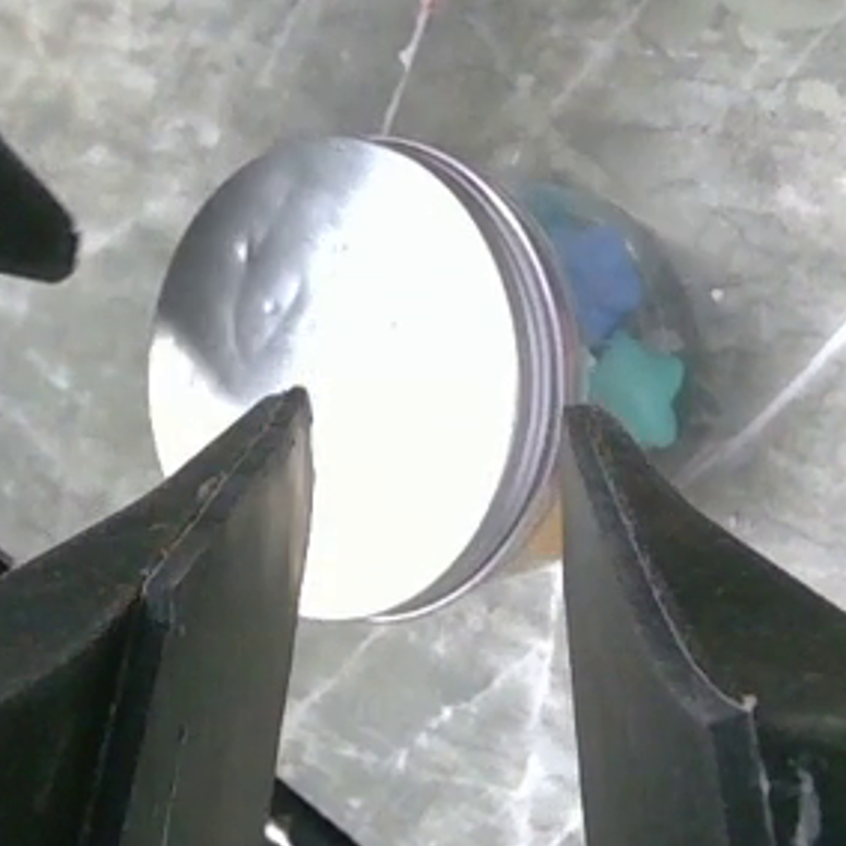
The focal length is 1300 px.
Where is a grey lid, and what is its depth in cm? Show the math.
Pixel: (338, 287)
Edges: (338, 138), (338, 618)
Size in the image = 618 - 138 = 480 px
True size ≈ 8.0 cm
Depth = focal length × true size / size in the image = 1300 × 8.0 / 480 = 21.7 cm
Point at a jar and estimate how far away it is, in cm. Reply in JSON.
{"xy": [460, 305], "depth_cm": 20.4}
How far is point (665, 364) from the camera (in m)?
0.248
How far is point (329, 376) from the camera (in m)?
0.218
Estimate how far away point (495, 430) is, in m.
0.199
